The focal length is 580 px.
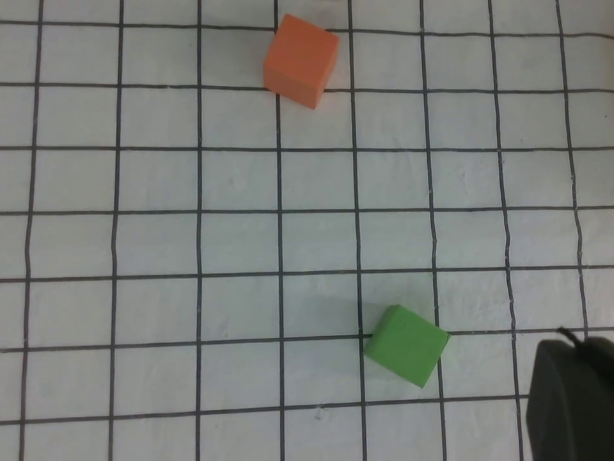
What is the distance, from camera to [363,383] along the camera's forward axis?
0.347 metres

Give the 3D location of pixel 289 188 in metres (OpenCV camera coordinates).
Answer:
(-0.011, -0.027, 0.367)

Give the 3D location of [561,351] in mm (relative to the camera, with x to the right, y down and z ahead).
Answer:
(48, 23, 105)

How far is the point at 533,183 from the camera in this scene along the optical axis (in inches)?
14.66

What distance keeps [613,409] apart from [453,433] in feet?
0.908

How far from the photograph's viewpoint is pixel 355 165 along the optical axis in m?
0.371

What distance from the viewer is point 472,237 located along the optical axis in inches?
14.37

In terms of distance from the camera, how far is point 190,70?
0.378 m

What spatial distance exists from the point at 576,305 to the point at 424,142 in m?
0.143

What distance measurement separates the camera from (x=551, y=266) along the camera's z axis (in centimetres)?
36.3

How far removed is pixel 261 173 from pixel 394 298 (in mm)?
114

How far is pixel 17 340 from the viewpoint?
1.137 ft

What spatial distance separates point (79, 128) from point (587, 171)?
327 mm

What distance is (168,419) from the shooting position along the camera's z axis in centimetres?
34.1

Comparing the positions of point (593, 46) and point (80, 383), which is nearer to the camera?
point (80, 383)

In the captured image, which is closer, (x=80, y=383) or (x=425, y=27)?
(x=80, y=383)

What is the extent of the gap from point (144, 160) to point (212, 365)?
133mm

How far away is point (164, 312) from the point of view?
351 mm

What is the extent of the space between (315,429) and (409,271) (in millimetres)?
111

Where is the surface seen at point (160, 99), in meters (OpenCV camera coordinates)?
(-0.092, -0.082, 0.374)
